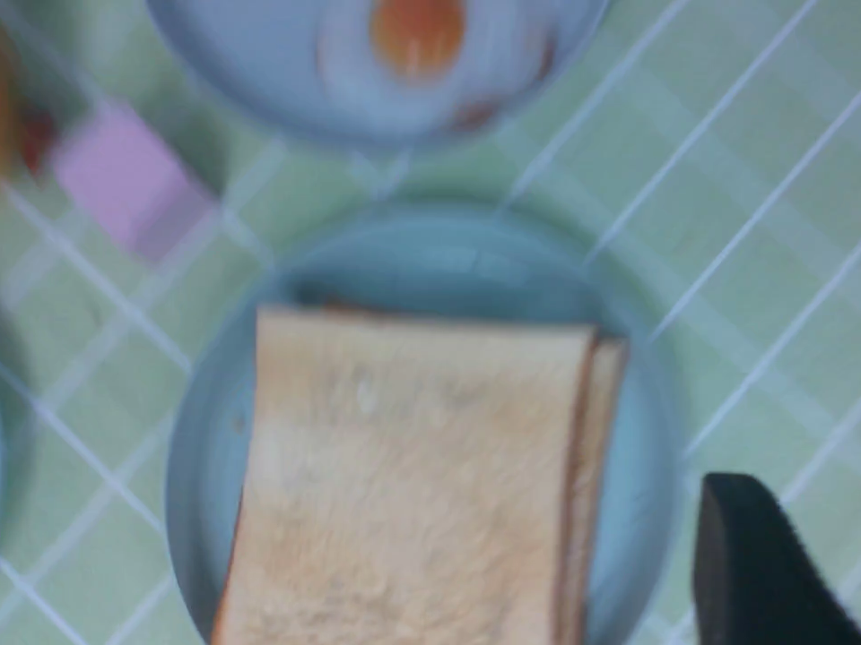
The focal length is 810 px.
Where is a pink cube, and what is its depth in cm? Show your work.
Pixel: (126, 180)
Edges: (78, 127), (179, 239)
Span in pixels = sqrt((179 - 78)**2 + (239 - 127)**2) = 151 px
Actual span ~ 5.0 cm
Depth = focal length * actual span / span in pixels = 810 * 5.0 / 151 = 26.8 cm
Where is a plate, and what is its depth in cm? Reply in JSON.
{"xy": [424, 258], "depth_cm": 30.0}
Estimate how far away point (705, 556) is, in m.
0.10
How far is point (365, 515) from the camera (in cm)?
25.0
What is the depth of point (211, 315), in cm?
29.8
